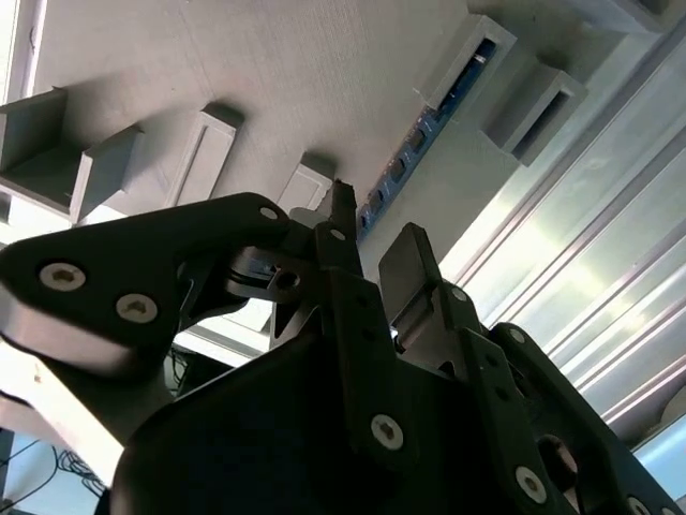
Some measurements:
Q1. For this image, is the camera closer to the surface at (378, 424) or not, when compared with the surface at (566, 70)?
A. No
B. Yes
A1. B

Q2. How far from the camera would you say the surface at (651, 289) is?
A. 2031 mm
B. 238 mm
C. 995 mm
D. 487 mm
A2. B

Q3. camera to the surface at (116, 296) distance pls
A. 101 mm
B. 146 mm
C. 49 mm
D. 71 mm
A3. D

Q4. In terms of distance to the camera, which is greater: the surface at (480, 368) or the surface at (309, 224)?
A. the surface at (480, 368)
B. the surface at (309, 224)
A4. B

